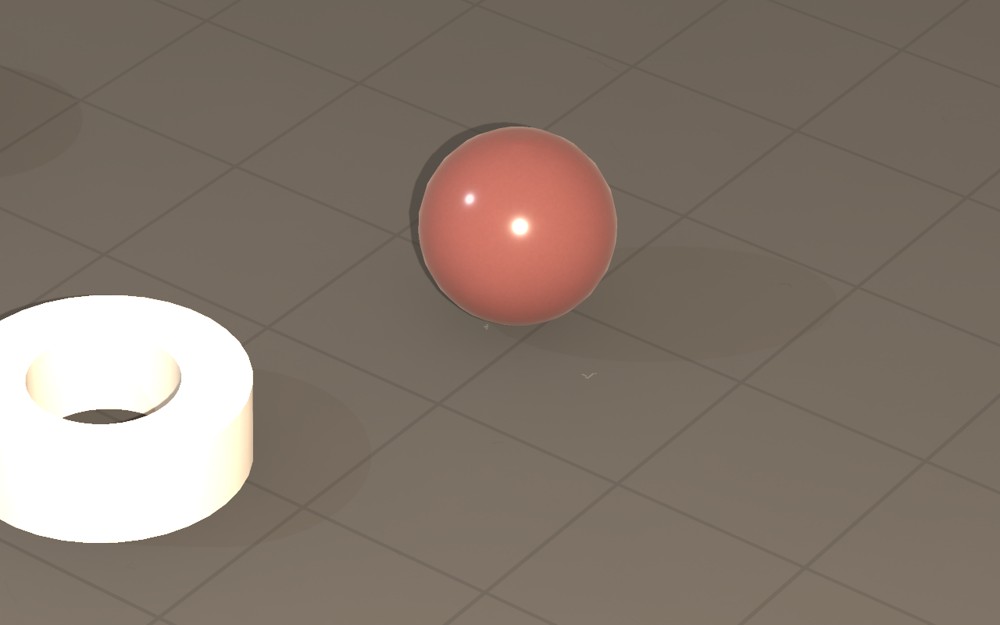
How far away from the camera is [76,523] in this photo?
3.005ft

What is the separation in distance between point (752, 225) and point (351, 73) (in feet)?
0.363

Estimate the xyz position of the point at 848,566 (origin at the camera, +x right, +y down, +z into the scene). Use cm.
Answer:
(7.0, 5.1, 91.8)

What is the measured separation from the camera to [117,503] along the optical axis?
35.96 inches

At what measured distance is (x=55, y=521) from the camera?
917 millimetres

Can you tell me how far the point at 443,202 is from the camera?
96.6 centimetres

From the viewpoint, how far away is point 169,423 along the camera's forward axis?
92.1 cm

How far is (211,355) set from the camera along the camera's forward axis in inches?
37.04

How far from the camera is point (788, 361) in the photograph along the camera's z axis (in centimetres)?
97.7

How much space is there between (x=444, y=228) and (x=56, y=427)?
0.099 meters

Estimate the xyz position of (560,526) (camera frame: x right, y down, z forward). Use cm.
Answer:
(1.2, 4.4, 92.7)

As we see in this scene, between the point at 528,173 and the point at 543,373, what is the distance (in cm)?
4.4

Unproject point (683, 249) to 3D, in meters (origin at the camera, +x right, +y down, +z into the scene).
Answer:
(0.041, -0.014, 1.012)

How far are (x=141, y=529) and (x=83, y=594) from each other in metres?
0.021

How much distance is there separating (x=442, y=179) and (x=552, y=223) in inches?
1.07

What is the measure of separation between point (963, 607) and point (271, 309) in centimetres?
17.4

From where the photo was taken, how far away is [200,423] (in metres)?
0.921

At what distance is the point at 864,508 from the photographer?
93.4cm
